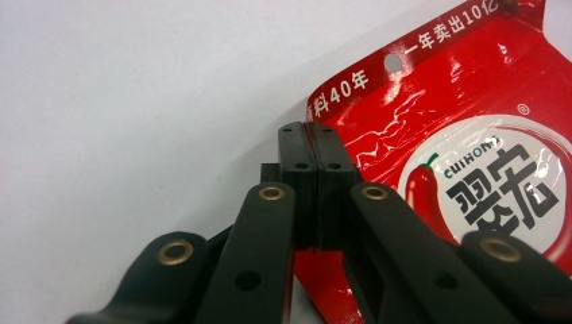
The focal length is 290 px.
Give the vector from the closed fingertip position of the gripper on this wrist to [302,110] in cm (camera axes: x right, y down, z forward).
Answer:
(0.2, -1.6, 0.7)

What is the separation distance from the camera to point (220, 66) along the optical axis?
5.06 inches

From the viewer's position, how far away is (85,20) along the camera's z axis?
13.5cm

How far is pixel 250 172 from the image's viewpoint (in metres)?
0.110

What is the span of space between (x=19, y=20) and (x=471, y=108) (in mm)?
199

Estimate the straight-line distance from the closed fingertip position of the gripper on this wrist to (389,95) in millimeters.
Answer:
40

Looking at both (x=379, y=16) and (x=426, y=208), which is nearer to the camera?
(x=426, y=208)

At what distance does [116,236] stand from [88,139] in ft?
0.134

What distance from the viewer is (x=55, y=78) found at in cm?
12.1

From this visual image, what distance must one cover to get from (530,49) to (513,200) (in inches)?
2.88

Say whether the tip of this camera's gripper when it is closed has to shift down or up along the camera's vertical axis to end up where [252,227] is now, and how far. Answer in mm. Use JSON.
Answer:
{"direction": "down", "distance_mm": 19}

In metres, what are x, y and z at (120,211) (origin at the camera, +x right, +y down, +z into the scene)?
(-0.057, 0.017, 0.101)

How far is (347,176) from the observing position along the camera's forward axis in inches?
3.21

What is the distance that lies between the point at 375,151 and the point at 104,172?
98mm

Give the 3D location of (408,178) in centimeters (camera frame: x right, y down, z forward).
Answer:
(4.2, 0.6, 10.1)

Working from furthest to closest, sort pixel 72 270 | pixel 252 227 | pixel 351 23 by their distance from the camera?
pixel 351 23
pixel 72 270
pixel 252 227

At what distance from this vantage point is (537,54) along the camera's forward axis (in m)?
0.126

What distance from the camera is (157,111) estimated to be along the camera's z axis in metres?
0.118

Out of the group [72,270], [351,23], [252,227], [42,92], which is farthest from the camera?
[351,23]

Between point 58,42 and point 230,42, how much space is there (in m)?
0.075

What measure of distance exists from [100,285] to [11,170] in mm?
56

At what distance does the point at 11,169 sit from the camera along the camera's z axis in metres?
0.105

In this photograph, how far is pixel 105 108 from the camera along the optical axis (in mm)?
117

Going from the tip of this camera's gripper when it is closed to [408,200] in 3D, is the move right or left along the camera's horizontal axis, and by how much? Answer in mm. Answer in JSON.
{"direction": "right", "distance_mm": 37}

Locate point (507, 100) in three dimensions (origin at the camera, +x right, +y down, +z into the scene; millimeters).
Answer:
(88, -25, 115)
